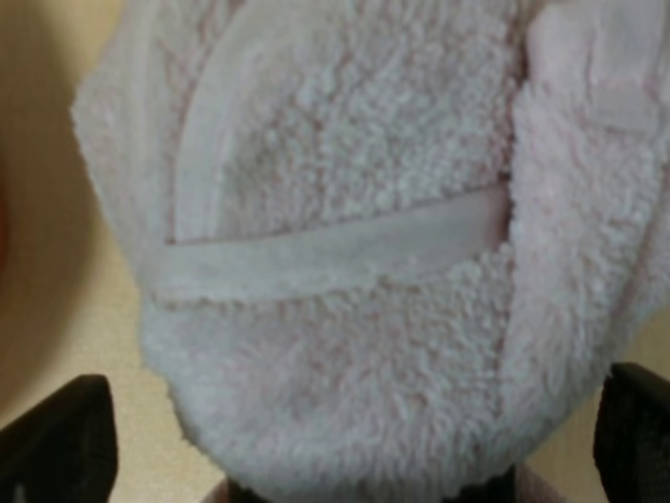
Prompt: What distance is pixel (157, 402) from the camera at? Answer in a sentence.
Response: The camera is 159 millimetres from pixel (157, 402).

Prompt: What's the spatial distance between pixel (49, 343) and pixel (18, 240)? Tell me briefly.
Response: About 26 millimetres apart.

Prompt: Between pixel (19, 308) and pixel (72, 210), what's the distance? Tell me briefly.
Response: Approximately 28 millimetres.

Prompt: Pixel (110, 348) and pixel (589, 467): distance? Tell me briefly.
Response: Roughly 121 millimetres.

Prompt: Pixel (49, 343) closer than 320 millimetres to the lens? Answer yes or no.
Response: yes

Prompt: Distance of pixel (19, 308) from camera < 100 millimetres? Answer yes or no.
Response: no

